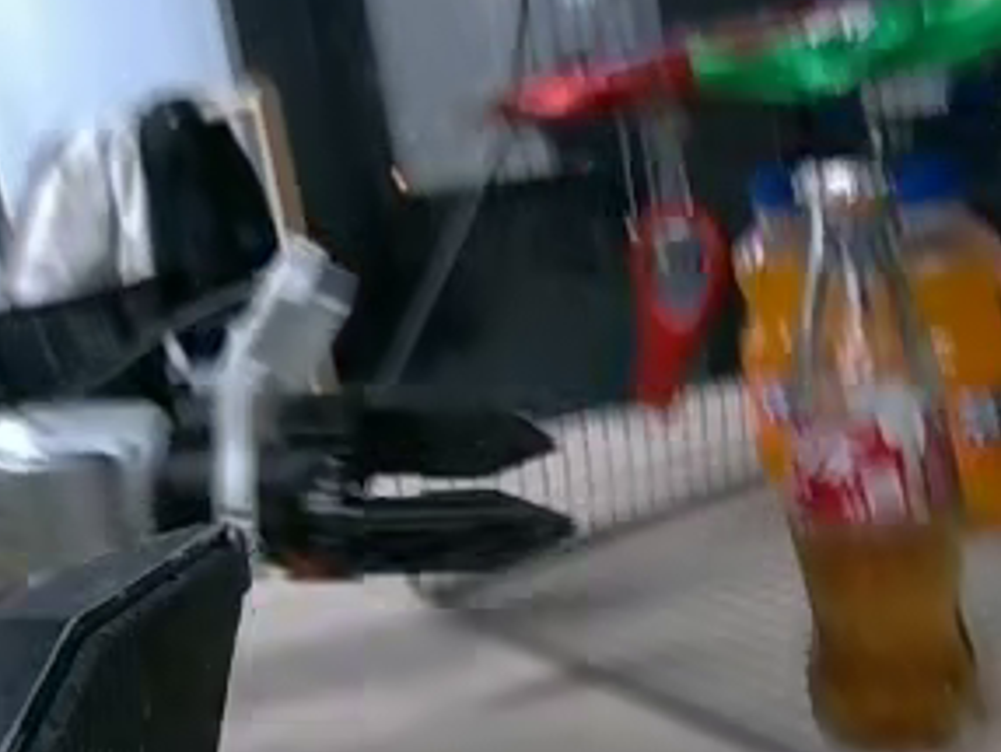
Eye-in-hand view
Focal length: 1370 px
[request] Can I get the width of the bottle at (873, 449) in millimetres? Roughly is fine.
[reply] about 46 mm
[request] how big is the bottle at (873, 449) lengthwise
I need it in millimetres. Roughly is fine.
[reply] about 173 mm
